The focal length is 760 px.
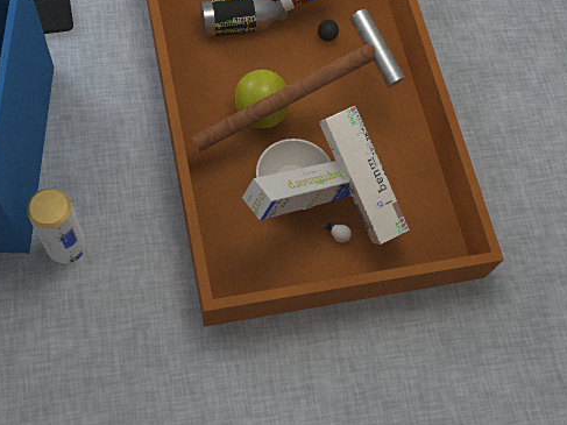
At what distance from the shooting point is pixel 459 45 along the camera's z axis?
1233mm

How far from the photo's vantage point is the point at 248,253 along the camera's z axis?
3.450 ft

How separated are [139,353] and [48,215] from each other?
21.7cm

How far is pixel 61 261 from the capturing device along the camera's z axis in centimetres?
100.9

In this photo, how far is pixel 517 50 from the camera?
1241 millimetres

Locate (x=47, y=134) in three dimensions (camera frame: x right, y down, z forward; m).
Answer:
(-0.343, -0.113, 1.097)

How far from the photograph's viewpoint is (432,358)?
1.02m

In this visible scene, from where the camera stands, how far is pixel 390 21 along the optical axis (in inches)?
48.65

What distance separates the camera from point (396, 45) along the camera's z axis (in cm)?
121.8

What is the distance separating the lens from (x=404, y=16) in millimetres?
1192

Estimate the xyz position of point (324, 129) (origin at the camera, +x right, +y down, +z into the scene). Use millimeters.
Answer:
(54, -111, 1024)

